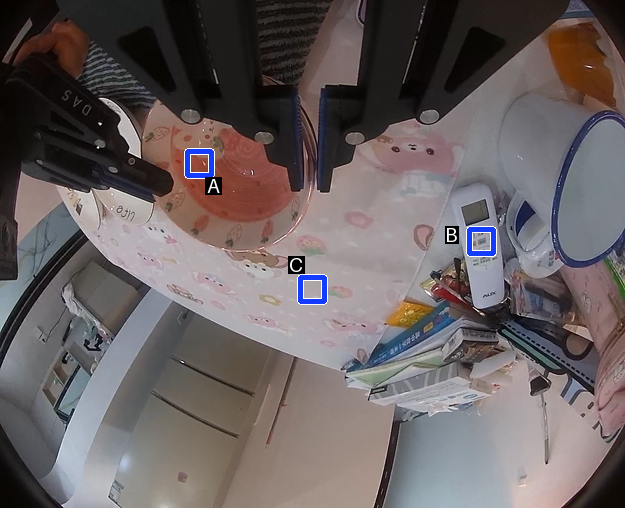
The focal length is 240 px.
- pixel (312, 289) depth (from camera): 0.313 meters
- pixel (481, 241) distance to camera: 0.180 meters
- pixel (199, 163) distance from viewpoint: 0.160 meters
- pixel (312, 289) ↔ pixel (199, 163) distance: 0.212 meters
